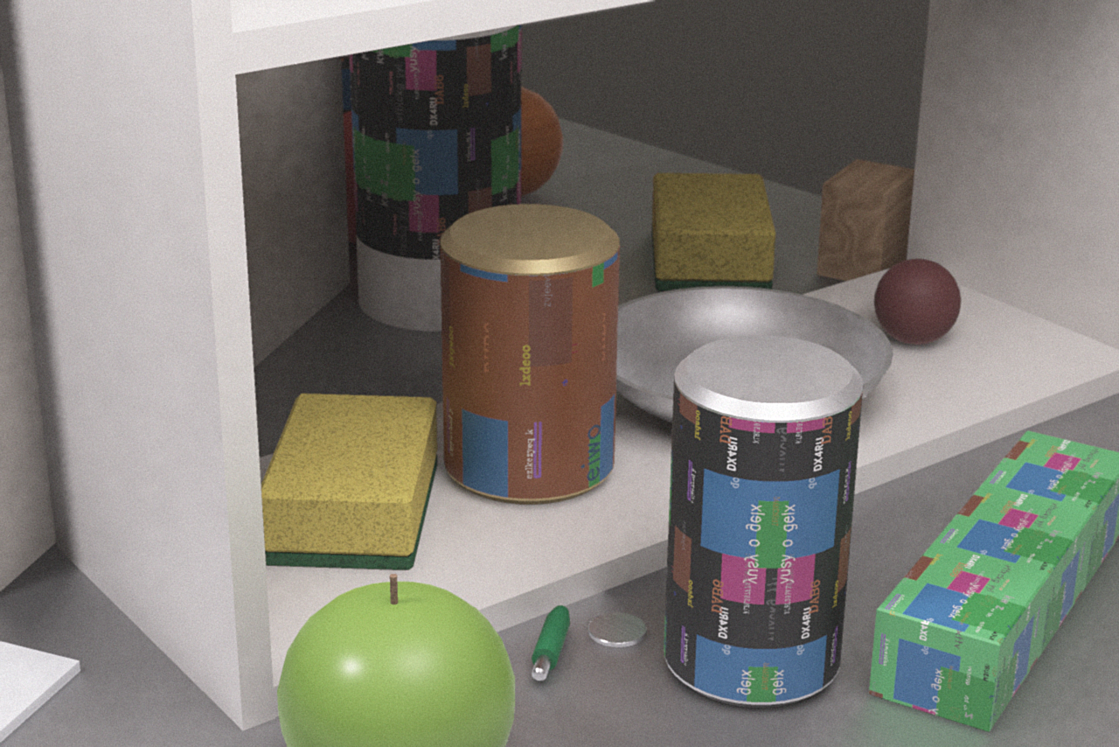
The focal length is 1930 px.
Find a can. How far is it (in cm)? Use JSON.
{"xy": [529, 352], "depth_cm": 77.8}
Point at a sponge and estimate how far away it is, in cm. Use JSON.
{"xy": [712, 231], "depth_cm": 104.8}
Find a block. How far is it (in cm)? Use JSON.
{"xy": [865, 219], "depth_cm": 106.1}
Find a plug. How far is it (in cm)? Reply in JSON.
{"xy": [550, 642], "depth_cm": 72.2}
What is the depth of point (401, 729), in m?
0.60
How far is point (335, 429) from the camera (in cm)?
80.2
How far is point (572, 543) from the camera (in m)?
0.78
